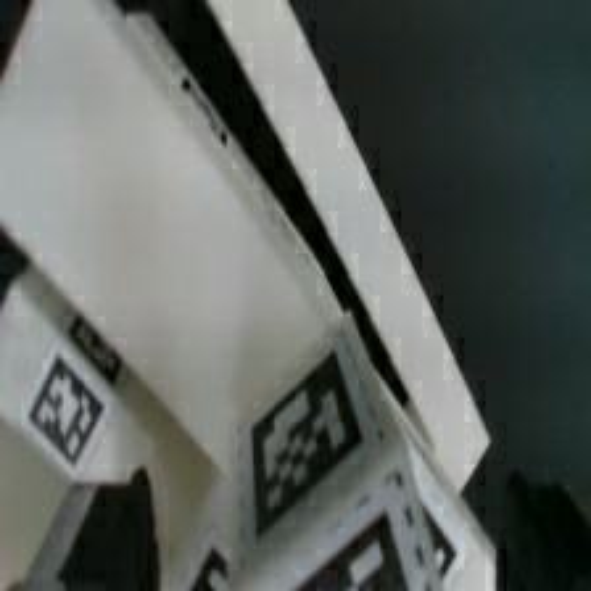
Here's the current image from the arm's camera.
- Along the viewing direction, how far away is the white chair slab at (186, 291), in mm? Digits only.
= 84
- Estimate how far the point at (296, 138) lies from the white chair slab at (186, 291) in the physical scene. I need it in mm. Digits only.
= 77
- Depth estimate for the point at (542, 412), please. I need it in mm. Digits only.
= 228
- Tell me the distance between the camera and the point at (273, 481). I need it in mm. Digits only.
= 74
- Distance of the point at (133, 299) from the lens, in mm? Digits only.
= 83
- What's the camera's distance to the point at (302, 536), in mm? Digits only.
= 65
